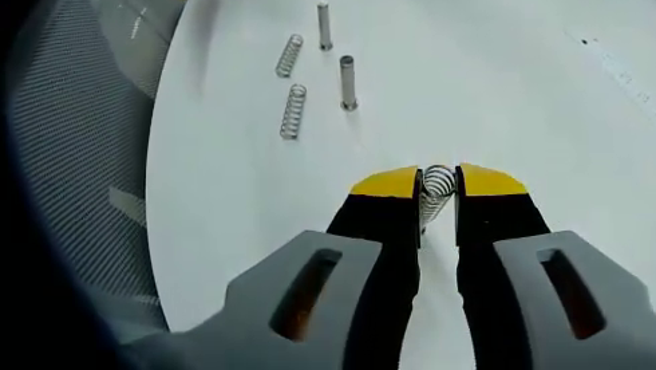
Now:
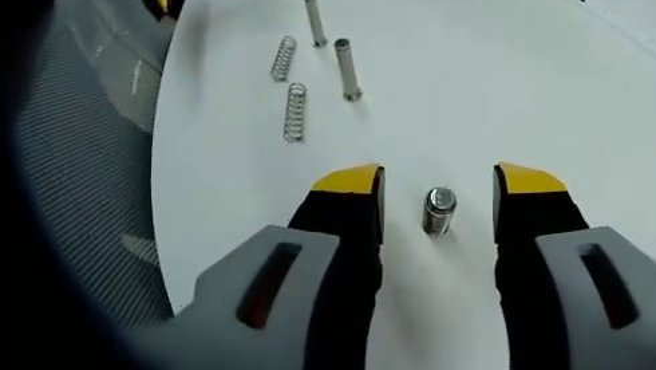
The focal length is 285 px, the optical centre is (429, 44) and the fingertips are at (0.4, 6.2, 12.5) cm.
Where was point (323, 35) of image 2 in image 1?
[329, 40]
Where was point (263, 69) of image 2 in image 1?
[269, 63]
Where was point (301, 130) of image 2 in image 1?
[297, 129]
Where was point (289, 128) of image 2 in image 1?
[286, 126]
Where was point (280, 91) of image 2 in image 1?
[282, 88]
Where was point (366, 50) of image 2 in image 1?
[368, 56]
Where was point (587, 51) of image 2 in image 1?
[576, 96]
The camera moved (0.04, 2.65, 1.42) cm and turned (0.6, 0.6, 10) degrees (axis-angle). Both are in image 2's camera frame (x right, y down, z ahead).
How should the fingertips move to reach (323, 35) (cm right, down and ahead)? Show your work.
Match in image 1: (329, 40)
Lens distortion: small
With the camera's turn undone = (329, 40) rotated by (-0.6, -0.6, -10) degrees = (327, 61)
Parallax in y = 61 - 35 = 26 px
Pixels from centre = 61 - 44 = 17 px
Depth = (focal length · move down - pixels from centre · move ahead) / parallax = (285 · 2.65 - 17 · 1.42) / 26 = (755.25 - 24.14) / 26 = 731.11 / 26 = 28.1 cm
Right of the camera ≈ -11.1 cm
Down from the camera ≈ -0.9 cm
From the fingertips = (right, down, depth) - fingertips = (-11.1, -0.9, 28.1) - (0.4, 6.2, 12.5) = (-11.5, -7.1, 15.6) cm
Is that point where the fingertips would close? no
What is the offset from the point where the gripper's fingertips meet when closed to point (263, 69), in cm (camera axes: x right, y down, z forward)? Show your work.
Match in image 1: (269, 63)
Lens distortion: too large to triangulate
Estimated depth ≈ 25.2 cm
Right of the camera ≈ -16.9 cm
Down from the camera ≈ 2.5 cm
From the fingertips = (right, down, depth) - fingertips = (-16.9, 2.5, 25.2) - (0.4, 6.2, 12.5) = (-17.3, -3.7, 12.7) cm
Is that point where the fingertips would close? no
